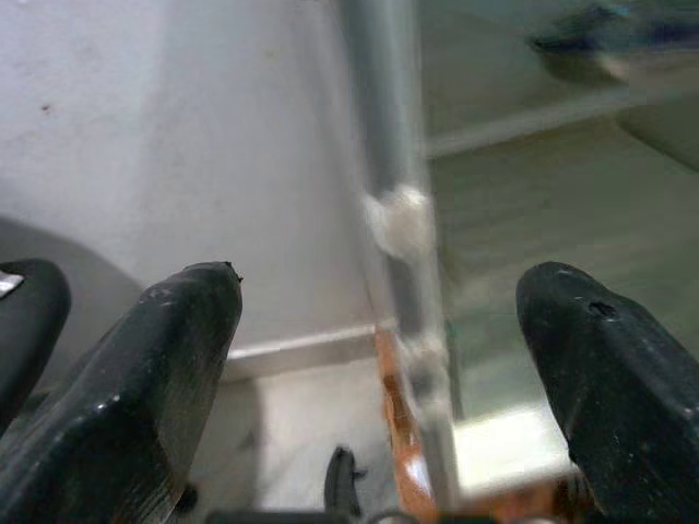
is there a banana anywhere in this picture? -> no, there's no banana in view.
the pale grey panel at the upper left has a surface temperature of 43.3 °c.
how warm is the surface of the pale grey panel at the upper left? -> 43.3 °c
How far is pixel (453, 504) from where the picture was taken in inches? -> 19.0
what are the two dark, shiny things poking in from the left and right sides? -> they look like the fingers of the gripper.
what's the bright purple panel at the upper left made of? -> the panel at the upper left is actually pale grey, not bright purple, and i can't tell what it's made of.
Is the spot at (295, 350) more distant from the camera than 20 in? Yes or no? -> Yes
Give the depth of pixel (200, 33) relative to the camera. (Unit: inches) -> 22.1
